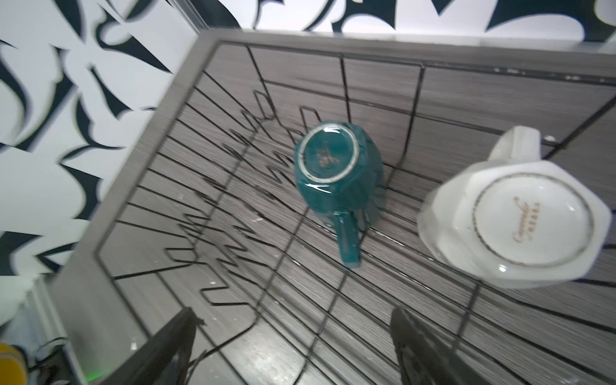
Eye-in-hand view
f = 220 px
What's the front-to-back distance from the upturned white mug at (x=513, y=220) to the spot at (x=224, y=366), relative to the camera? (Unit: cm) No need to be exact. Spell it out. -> eighteen centimetres
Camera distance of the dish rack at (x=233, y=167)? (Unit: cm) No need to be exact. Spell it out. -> thirty-nine centimetres
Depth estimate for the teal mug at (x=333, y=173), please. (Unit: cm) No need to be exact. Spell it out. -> sixteen centimetres
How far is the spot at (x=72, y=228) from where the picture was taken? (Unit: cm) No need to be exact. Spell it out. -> fifty-six centimetres
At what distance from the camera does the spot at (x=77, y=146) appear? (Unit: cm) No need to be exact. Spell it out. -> fifty-one centimetres
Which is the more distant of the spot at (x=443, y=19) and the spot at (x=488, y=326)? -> the spot at (x=443, y=19)
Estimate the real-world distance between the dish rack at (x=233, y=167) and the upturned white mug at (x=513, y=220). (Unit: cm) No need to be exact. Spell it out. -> thirty-six centimetres
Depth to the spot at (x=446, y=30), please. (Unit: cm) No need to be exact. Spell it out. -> thirty-three centimetres
